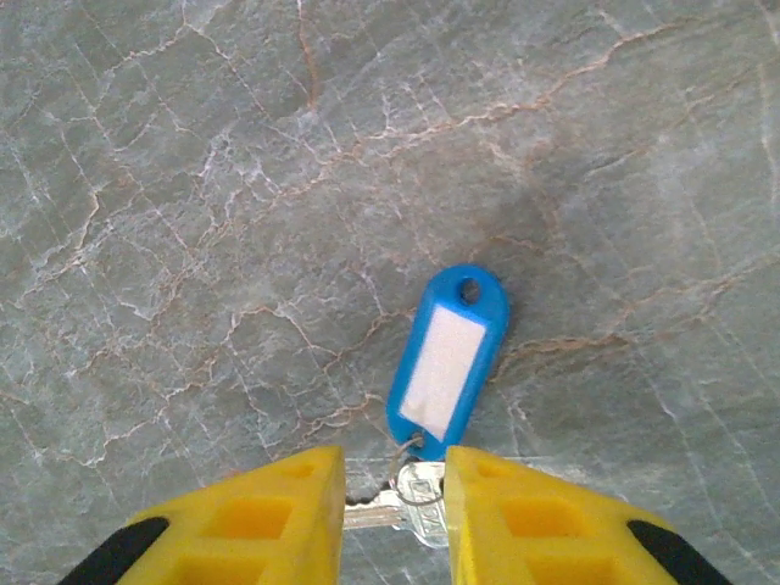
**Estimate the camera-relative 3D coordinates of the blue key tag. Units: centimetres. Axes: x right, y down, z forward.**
(1.5, 0.9, 10.9)

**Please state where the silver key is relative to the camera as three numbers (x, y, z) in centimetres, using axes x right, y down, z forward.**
(0.7, 4.9, 12.3)

